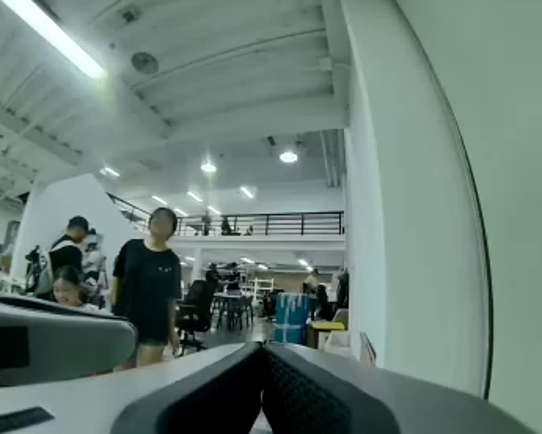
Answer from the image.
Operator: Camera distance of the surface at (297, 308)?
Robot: 303.0 centimeters
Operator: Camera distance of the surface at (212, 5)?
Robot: 132.2 centimeters
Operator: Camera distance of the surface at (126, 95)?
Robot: 199.4 centimeters
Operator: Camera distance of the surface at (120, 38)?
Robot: 147.4 centimeters
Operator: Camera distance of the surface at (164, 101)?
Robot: 223.2 centimeters
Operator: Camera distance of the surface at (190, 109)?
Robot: 235.0 centimeters
